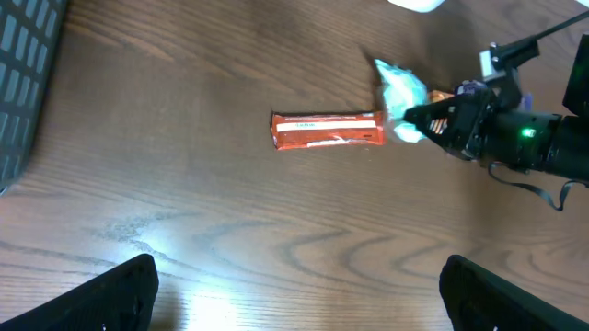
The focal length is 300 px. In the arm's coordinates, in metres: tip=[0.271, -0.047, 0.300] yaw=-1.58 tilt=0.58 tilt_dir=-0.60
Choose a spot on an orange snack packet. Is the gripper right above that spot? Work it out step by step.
Orange snack packet: pixel (316, 130)
Where the gripper would land: (213, 195)
Gap right in the image ≈ 0.136 m
Gap up in the image ≈ 0.091 m
Image right, in the arm's axes = (cos(yaw), sin(yaw)) = (cos(-1.58), sin(-1.58)) = (-0.009, -1.000)
Image up, in the arm's axes = (-sin(yaw), cos(yaw)) = (1.000, -0.009)
Move = gap right · image right + gap up · image up = 0.136 · (-0.009, -1.000) + 0.091 · (1.000, -0.009) = (0.090, -0.137) m
Target = tip + move = (0.271, -0.047) + (0.090, -0.137) = (0.361, -0.184) m
Distance to move = √(0.090² + (-0.137)²) = 0.164 m
Lined up (within 0.02 m)? 0.164 ≥ 0.02, so no
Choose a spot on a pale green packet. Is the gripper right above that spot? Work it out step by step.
Pale green packet: pixel (403, 87)
Where the gripper would land: (213, 195)
Gap right in the image ≈ 0.222 m
Gap up in the image ≈ 0.140 m
Image right, in the arm's axes = (cos(yaw), sin(yaw)) = (cos(-1.58), sin(-1.58)) = (-0.009, -1.000)
Image up, in the arm's axes = (-sin(yaw), cos(yaw)) = (1.000, -0.009)
Move = gap right · image right + gap up · image up = 0.222 · (-0.009, -1.000) + 0.140 · (1.000, -0.009) = (0.138, -0.223) m
Target = tip + move = (0.271, -0.047) + (0.138, -0.223) = (0.409, -0.270) m
Distance to move = √(0.138² + (-0.223)²) = 0.262 m
Lined up (within 0.02 m)? 0.262 ≥ 0.02, so no
